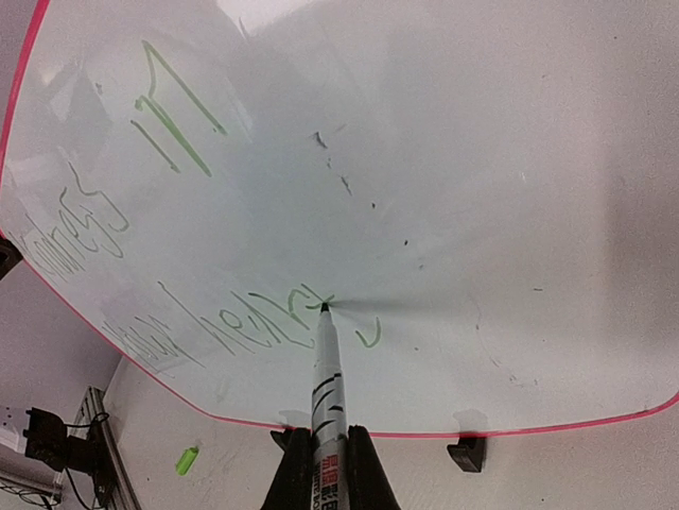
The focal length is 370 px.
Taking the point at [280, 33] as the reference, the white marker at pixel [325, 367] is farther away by 0.03m.
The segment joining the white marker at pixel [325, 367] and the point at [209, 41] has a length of 0.10m.
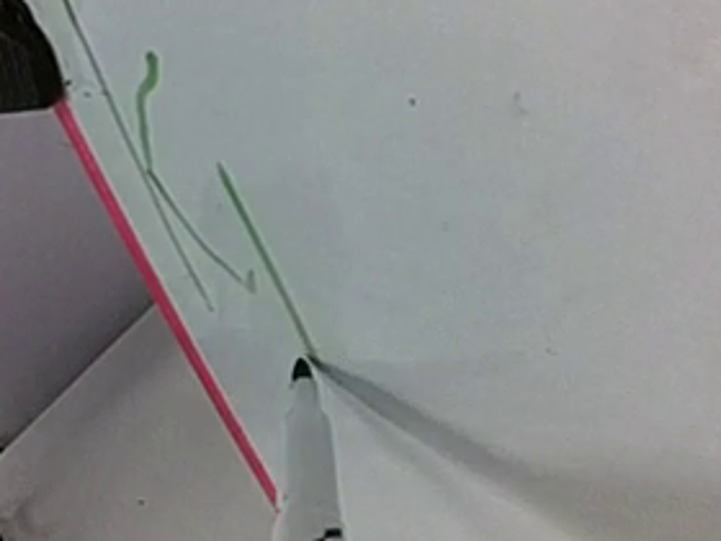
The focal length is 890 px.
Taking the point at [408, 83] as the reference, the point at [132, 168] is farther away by 0.07m.
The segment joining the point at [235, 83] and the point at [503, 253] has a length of 0.04m.
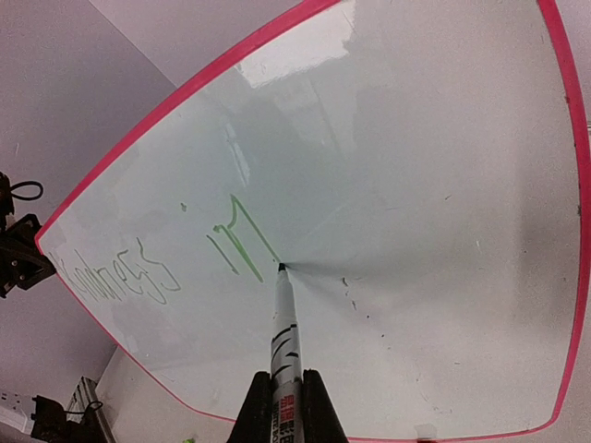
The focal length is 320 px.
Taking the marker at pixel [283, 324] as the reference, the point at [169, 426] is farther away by 0.30m.
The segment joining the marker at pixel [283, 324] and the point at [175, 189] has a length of 0.08m.
